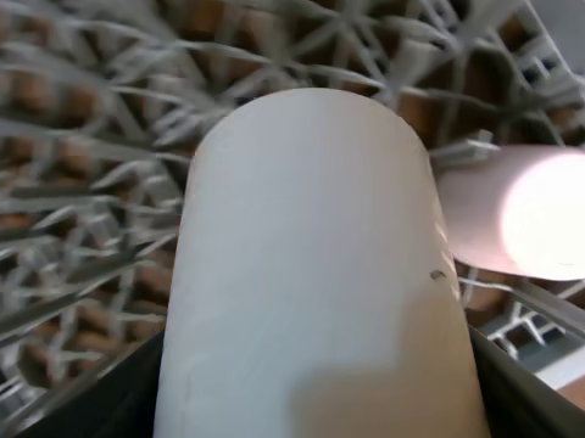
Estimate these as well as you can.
the pink cup located at x=538, y=213 distance to camera = 158 mm
the point at x=116, y=189 depth from viewpoint = 280 mm
the pale-green round cup located at x=312, y=243 / the point at x=471, y=242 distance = 147 mm
the pink cup located at x=538, y=213 distance from the point at x=422, y=269 = 112 mm
the pale-green round cup located at x=312, y=243 observed depth = 72 mm
measured distance the point at x=42, y=48 to the point at x=566, y=368 = 412 mm
the point at x=422, y=269 camera range = 76 mm
